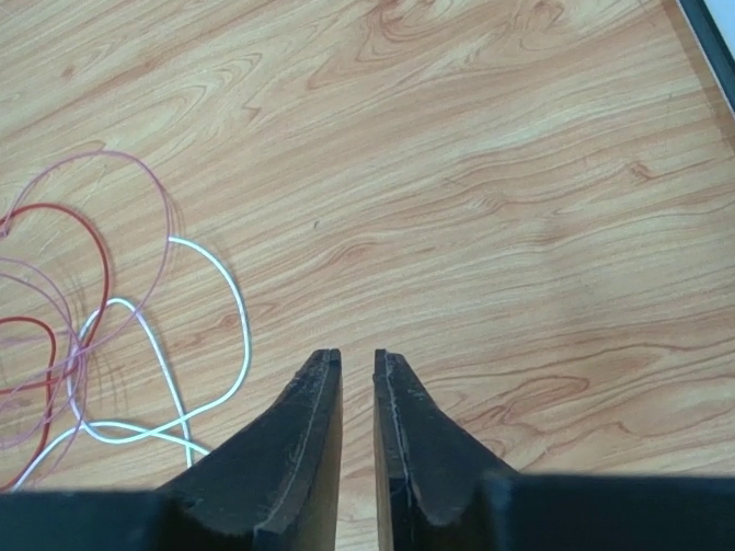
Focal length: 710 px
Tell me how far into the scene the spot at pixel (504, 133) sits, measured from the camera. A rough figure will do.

Approximately 11 in.

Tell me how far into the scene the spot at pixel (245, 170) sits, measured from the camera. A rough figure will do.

Approximately 13 in.

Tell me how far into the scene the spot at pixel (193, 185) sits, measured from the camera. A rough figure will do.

Approximately 13 in.

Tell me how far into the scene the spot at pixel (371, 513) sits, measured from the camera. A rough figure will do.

Approximately 10 in.

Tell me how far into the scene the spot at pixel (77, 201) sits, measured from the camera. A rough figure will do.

Approximately 14 in.

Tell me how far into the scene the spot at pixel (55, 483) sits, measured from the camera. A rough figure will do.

Approximately 13 in.

